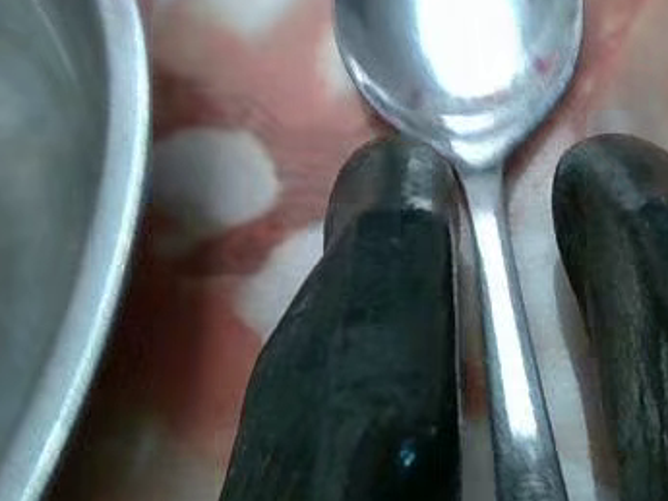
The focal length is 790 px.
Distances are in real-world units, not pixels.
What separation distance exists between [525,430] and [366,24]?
75 millimetres

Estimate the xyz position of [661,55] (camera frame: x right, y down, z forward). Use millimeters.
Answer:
(51, -30, 116)

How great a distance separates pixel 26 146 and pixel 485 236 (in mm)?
78

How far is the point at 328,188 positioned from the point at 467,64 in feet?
0.102

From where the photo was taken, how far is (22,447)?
79 millimetres

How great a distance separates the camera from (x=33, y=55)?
0.139 metres

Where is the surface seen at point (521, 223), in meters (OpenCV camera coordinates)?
(0.028, -0.004, 0.116)

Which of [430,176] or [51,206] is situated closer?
[430,176]

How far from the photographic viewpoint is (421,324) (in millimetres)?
65

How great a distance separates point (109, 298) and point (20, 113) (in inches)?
2.64

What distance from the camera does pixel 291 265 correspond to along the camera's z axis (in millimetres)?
113

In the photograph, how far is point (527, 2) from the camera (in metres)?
0.127

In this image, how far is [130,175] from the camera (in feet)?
0.303

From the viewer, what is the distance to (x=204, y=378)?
0.355ft

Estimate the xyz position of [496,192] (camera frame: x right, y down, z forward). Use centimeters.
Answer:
(2.4, -0.8, 11.3)

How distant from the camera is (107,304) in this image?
0.277 feet

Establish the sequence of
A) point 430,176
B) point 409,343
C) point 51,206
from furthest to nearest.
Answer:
point 51,206 > point 430,176 > point 409,343

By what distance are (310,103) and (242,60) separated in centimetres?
1.8

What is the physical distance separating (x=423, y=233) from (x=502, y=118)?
0.162 feet

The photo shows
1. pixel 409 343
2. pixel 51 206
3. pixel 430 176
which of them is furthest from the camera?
pixel 51 206

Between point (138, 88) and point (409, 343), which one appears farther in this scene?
point (138, 88)

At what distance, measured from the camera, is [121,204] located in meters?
0.090
